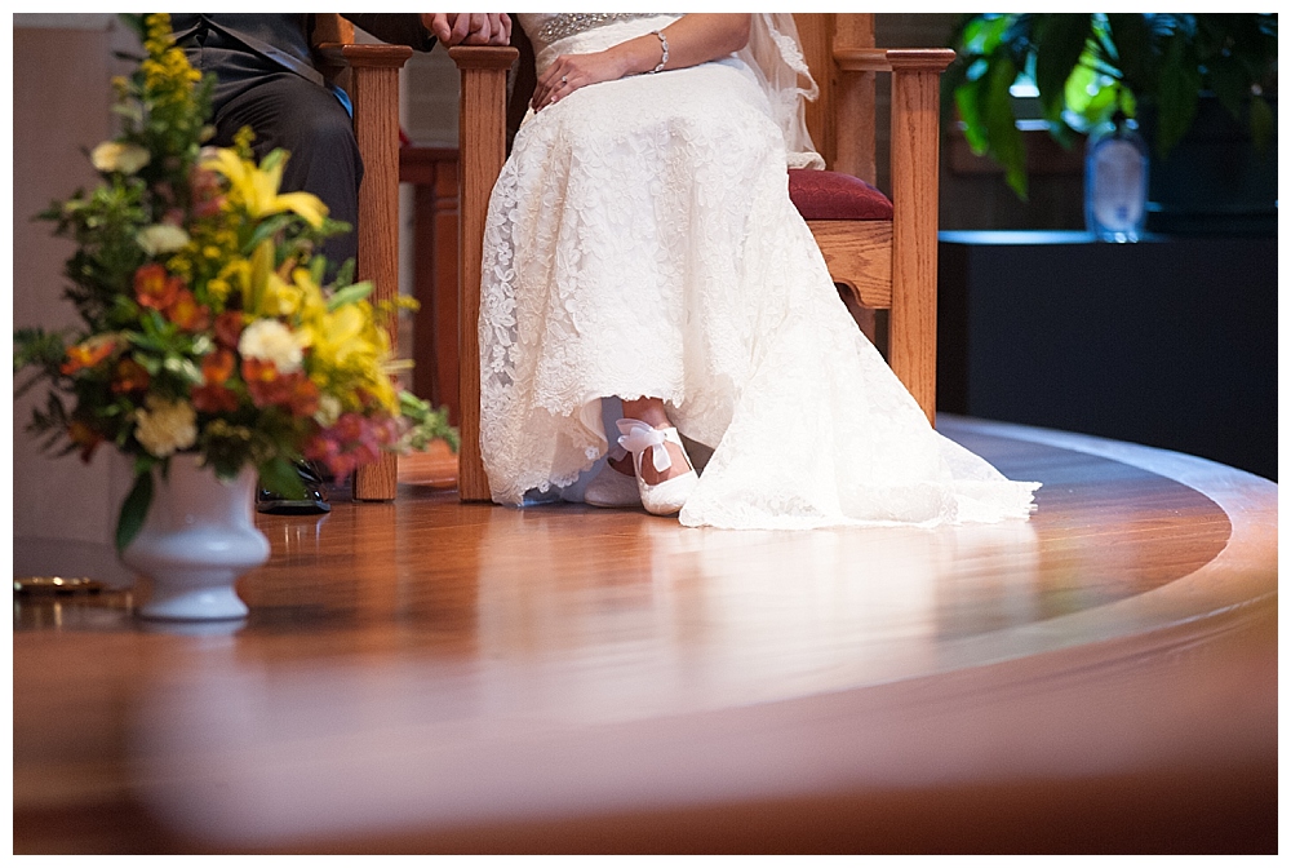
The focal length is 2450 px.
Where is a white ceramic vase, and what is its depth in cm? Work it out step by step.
Position in the image: (195, 545)
Opposite edges: (174, 620), (213, 472)
Size in pixels = √((213 - 174)² + (620 - 472)²) = 153 px
Actual size ≈ 19.2 cm
Distance = focal length × actual size / size in pixels = 2450 × 19.2 / 153 = 307.5 cm
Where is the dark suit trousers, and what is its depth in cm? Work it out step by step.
Position in the image: (304, 140)
Opposite edges: (244, 80), (355, 253)
Size in pixels = √((355 - 244)² + (253 - 80)²) = 206 px
Actual size ≈ 35.4 cm
Distance = focal length × actual size / size in pixels = 2450 × 35.4 / 206 = 421.0 cm
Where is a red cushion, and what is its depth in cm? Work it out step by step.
Position in the image: (835, 196)
Opposite edges: (789, 186), (891, 208)
Size in pixels = √((891 - 789)² + (208 - 186)²) = 104 px
Actual size ≈ 18.7 cm
Distance = focal length × actual size / size in pixels = 2450 × 18.7 / 104 = 440.5 cm
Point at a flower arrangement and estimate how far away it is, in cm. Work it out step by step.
Position in the image: (208, 309)
Opposite edges: (115, 80), (301, 491)
Size in pixels = √((301 - 115)² + (491 - 80)²) = 451 px
Actual size ≈ 54.7 cm
Distance = focal length × actual size / size in pixels = 2450 × 54.7 / 451 = 297.2 cm
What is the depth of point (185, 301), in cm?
293.8
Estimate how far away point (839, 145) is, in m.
4.904
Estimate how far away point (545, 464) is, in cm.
425.2
